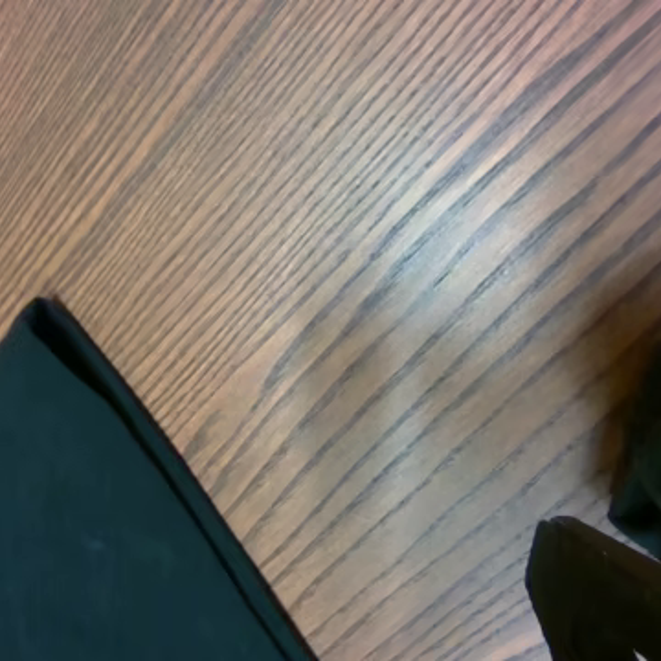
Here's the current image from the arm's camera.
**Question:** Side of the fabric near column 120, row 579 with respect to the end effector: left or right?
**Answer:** left

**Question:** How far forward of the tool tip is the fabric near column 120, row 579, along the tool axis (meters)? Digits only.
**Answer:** 0.110

